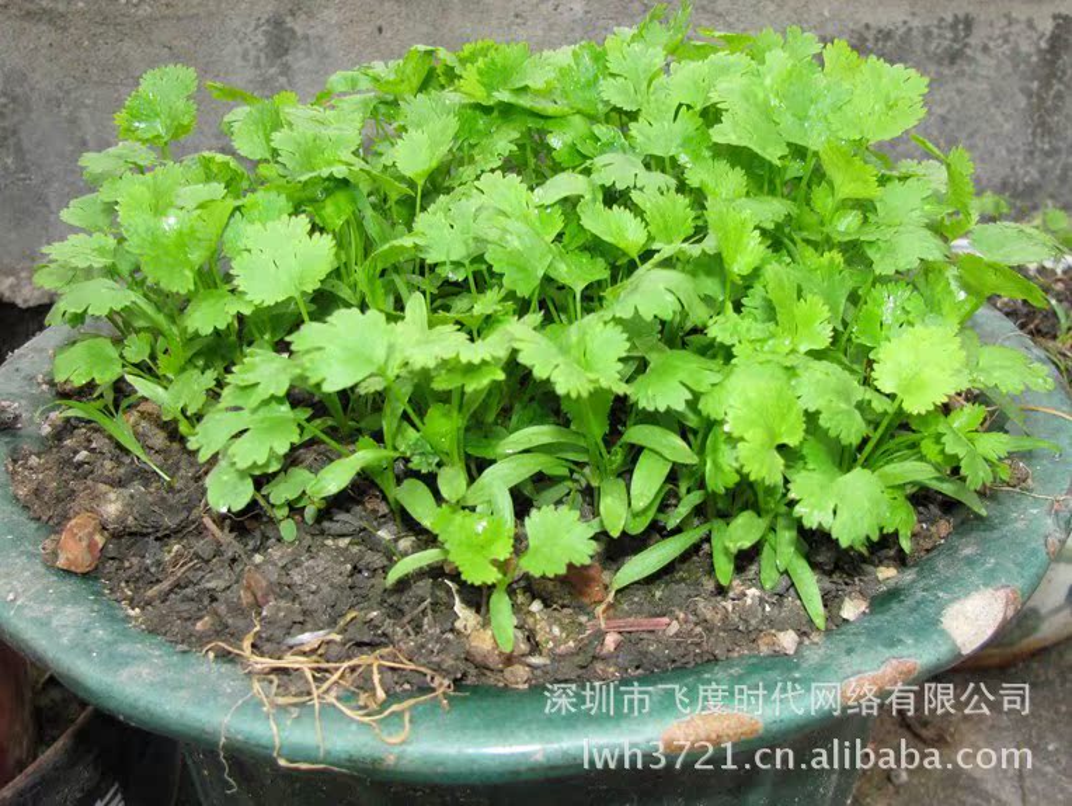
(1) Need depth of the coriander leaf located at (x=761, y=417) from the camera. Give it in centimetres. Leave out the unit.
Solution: 44.3
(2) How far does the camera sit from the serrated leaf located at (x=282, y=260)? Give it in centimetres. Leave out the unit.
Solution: 47.8
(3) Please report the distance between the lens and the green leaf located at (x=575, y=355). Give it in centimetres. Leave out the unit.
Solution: 44.8
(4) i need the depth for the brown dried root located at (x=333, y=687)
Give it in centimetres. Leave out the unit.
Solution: 43.7
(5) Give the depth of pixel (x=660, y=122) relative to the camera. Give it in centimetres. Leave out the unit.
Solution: 50.9
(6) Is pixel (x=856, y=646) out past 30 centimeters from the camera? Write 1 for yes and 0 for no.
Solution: 1
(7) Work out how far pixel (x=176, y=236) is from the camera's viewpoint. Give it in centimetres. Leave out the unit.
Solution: 48.8
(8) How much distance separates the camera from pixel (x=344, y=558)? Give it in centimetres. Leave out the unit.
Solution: 48.4
